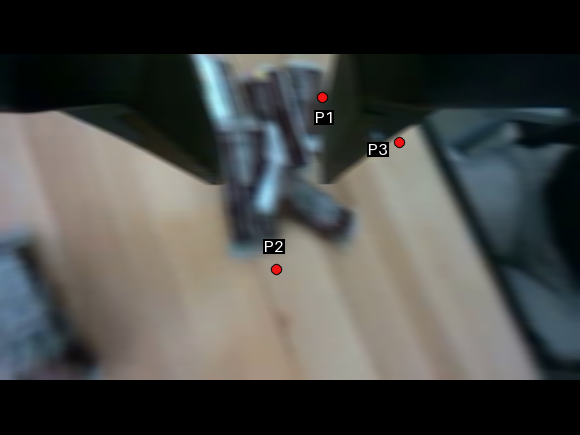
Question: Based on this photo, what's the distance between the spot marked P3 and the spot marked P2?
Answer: 15.3 centimeters

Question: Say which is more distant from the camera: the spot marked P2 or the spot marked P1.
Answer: the spot marked P1

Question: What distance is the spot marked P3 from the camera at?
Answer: 24.6 centimeters

